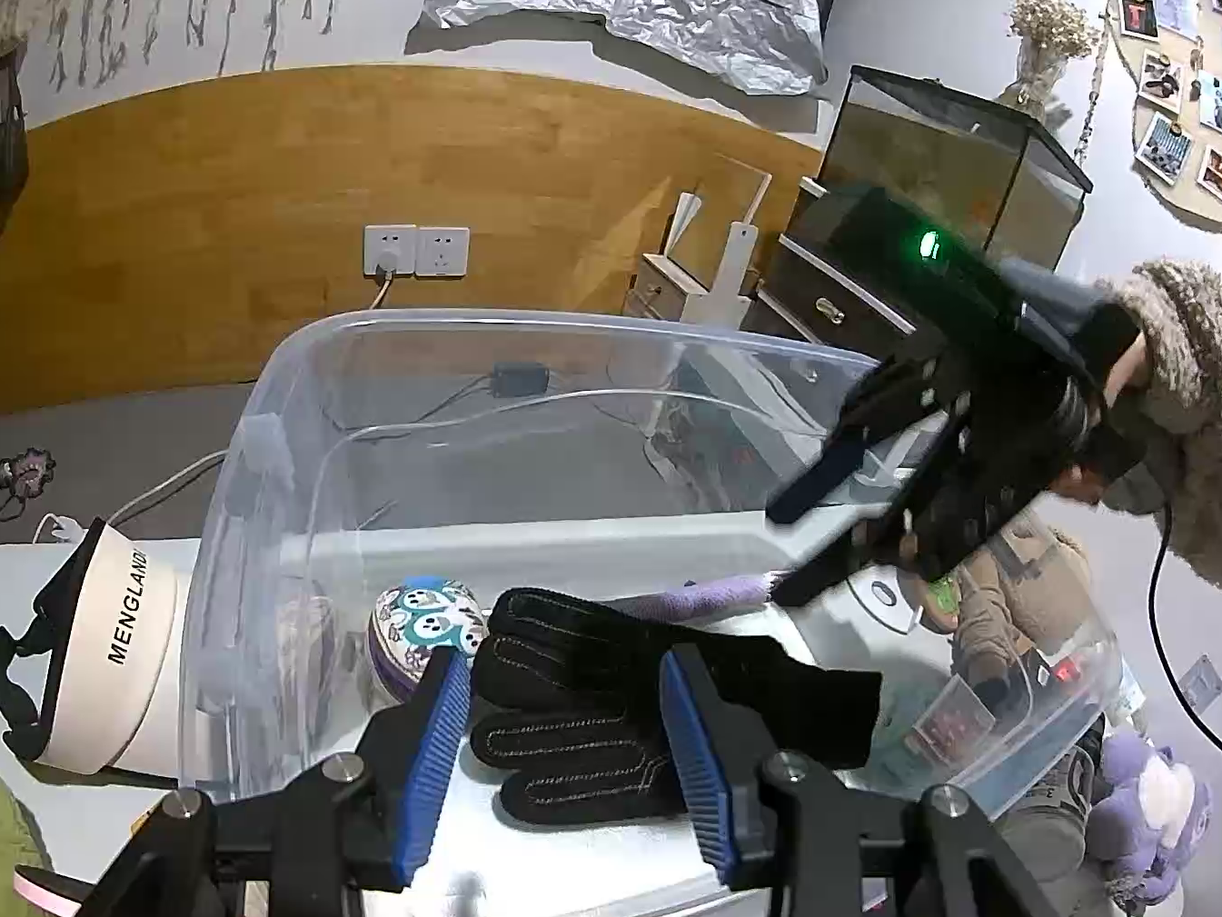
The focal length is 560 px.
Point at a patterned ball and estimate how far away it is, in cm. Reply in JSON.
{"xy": [425, 624], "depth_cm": 28.1}
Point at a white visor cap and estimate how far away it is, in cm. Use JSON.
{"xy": [112, 624], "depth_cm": 21.5}
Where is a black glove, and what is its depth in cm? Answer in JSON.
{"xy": [566, 697], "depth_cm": 28.9}
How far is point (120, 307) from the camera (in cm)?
68.1
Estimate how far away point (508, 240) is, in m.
0.827
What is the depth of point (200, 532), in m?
0.625
